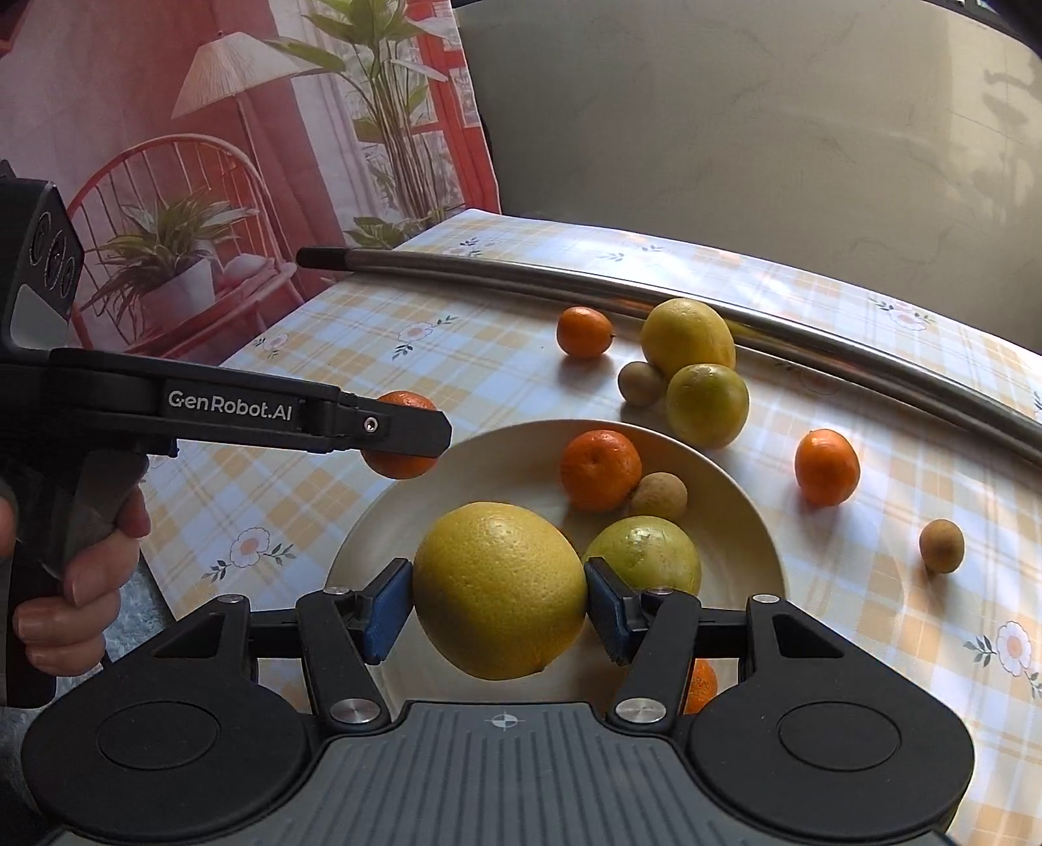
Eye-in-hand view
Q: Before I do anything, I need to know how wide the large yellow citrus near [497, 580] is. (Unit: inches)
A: 1.8 inches
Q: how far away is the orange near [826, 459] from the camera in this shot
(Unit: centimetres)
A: 20.4 centimetres
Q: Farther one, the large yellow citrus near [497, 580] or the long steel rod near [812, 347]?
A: The long steel rod
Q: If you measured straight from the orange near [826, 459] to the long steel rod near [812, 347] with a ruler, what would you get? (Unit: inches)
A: 4.4 inches
